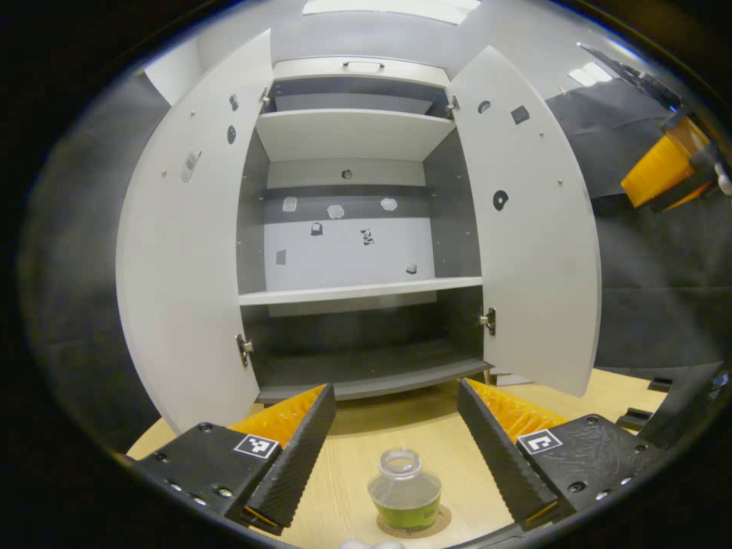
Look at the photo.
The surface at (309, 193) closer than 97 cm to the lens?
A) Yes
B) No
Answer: A
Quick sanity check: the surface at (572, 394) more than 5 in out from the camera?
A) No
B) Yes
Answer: B
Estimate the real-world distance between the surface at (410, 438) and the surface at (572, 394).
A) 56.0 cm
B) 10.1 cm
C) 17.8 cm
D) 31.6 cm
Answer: D
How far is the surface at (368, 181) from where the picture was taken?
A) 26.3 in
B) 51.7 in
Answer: A
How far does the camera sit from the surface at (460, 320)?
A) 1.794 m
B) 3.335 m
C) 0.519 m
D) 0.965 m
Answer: C
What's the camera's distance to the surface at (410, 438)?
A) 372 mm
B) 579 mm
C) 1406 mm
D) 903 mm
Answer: A
